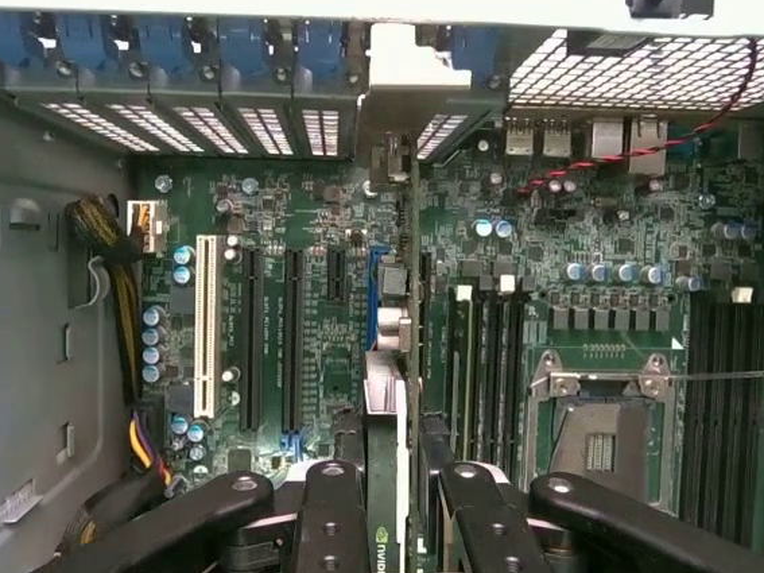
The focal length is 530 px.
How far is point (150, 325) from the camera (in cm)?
25.5
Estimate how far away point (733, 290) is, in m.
0.250
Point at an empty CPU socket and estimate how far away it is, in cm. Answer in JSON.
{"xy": [598, 440], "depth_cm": 26.7}
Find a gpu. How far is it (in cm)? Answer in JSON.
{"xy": [386, 391], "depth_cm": 14.5}
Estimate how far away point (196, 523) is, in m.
0.087
